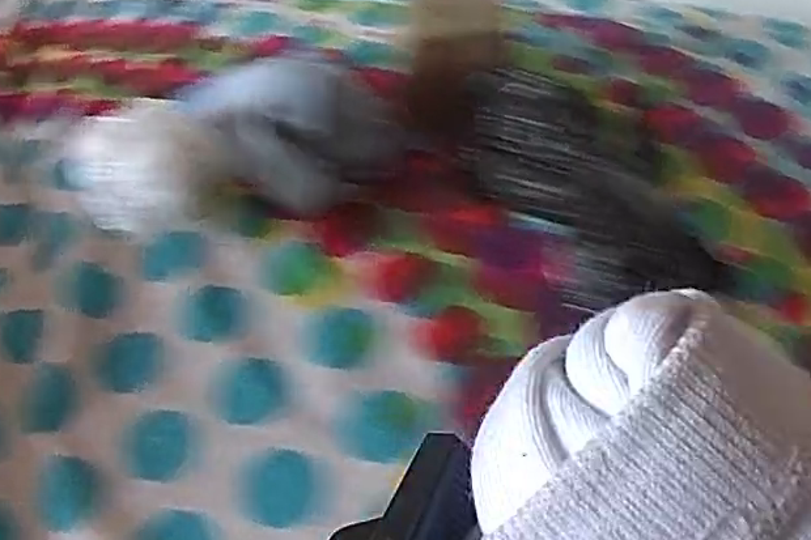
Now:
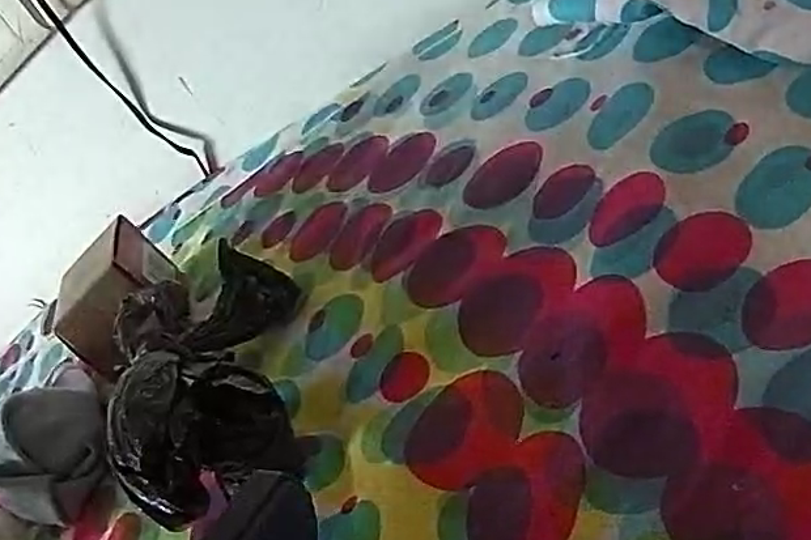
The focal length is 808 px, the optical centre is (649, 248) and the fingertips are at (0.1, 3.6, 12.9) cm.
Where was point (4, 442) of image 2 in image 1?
[319, 110]
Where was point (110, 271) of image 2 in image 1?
[489, 34]
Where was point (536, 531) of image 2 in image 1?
out of view
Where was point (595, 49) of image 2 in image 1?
out of view
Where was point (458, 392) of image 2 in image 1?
out of view
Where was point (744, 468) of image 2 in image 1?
out of view
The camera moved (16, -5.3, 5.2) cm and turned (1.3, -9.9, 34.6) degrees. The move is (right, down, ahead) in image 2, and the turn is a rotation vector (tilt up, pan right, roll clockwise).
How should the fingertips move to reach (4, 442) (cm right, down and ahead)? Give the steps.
Match in image 1: (319, 110)
Lens distortion: too large to triangulate
Depth by eye ~ 22.2 cm
Right of the camera ~ -24.0 cm
Down from the camera ~ 7.2 cm
Offset = (right, down, depth) - fingertips = (-24.0, 7.2, 22.2) - (0.1, 3.6, 12.9) = (-24.1, 3.6, 9.3) cm
Between the fingers? no
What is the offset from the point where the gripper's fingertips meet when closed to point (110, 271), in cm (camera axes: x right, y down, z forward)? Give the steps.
Match in image 1: (489, 34)
Lens distortion: too large to triangulate
Depth by eye ~ 25.5 cm
Right of the camera ~ -20.3 cm
Down from the camera ~ 0.9 cm
Offset = (right, down, depth) - fingertips = (-20.3, 0.9, 25.5) - (0.1, 3.6, 12.9) = (-20.4, -2.7, 12.6) cm
Between the fingers? no
